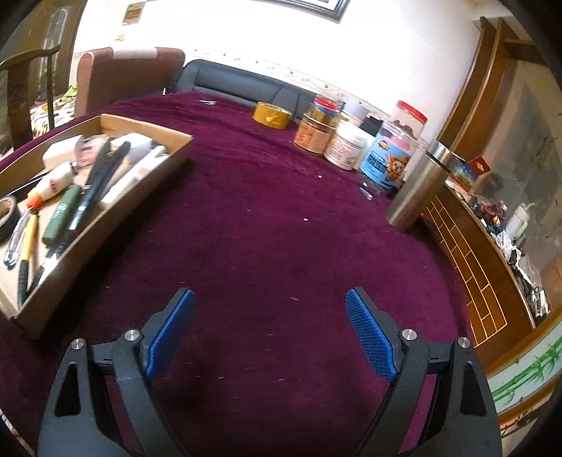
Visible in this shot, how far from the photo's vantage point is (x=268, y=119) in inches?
21.03

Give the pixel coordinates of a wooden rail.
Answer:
(471, 246)

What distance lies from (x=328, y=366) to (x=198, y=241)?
157 mm

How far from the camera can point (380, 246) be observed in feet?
0.986

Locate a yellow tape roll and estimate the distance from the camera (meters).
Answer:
[272, 114], 0.528 meters

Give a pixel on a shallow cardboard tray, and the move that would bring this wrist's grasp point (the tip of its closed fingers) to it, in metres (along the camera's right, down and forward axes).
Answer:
(148, 190), offset (-0.130, -0.079, 0.072)

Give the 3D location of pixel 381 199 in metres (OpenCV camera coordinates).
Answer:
(0.250, -0.070, 0.437)

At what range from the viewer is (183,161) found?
0.269 m

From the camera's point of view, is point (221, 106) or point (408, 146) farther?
point (221, 106)

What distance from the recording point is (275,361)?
0.450ft

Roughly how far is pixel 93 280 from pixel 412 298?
1.168 ft

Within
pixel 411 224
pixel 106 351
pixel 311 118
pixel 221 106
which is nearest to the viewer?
pixel 106 351

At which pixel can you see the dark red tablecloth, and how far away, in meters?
(267,229), 0.240 meters

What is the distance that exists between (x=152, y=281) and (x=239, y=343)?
0.081 m

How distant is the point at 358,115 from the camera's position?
1.617 ft

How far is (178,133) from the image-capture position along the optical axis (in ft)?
0.858

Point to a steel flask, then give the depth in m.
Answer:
(416, 190), 0.320 m

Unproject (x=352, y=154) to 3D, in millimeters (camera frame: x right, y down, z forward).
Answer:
(194, -179, 460)

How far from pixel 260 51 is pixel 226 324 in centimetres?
182.6

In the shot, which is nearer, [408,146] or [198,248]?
[198,248]

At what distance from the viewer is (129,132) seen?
26.2 centimetres

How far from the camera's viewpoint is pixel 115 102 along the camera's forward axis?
0.955 meters
